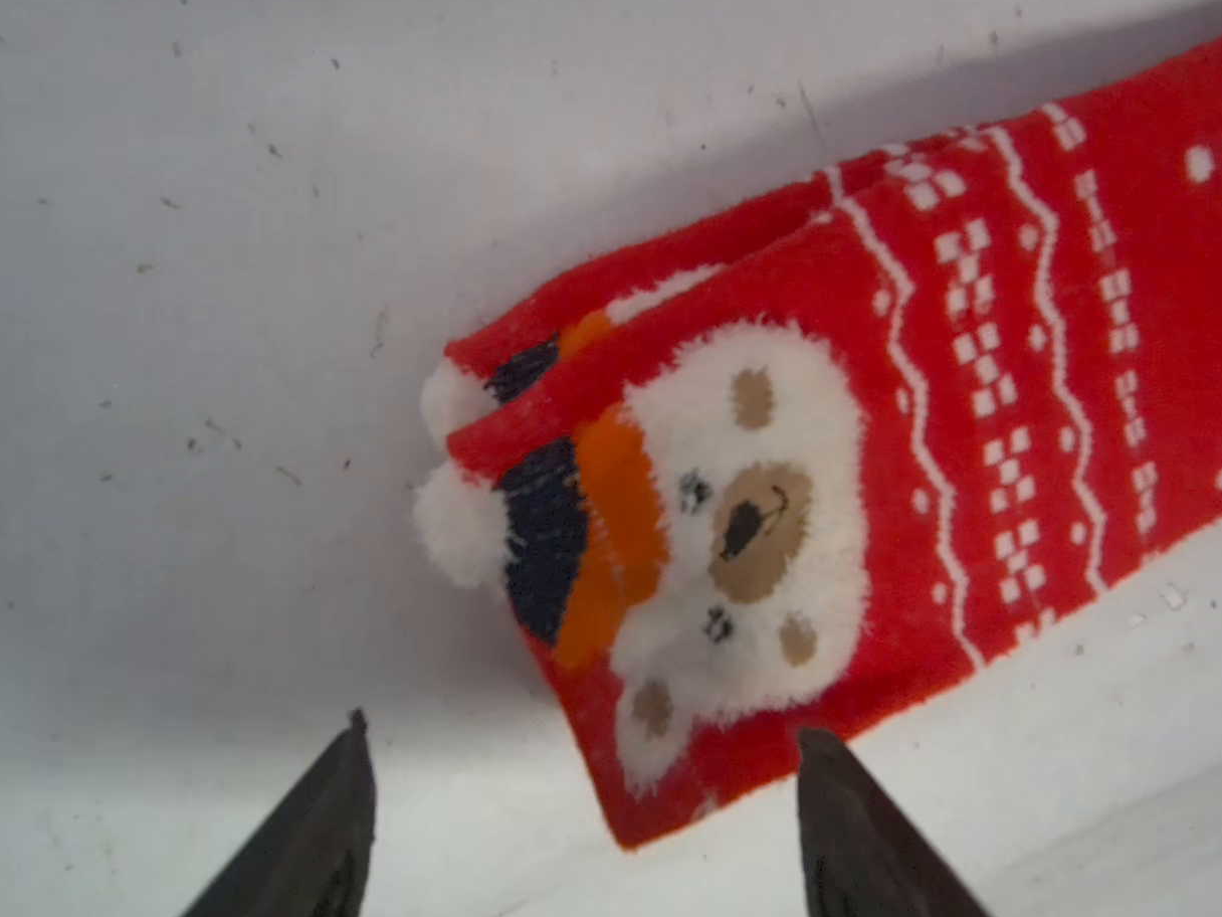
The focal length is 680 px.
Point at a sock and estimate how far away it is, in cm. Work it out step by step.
Pixel: (1209, 281)
Opposite edges: (965, 136), (1175, 543)
Span in pixels = √((1175 - 965)² + (543 - 136)²) = 458 px
Physical span ≈ 8.0 cm
Distance = focal length · physical span / span in pixels = 680 · 8.0 / 458 = 11.9 cm
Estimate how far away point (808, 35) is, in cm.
11.4
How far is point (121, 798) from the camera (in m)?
0.111
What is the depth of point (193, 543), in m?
0.107
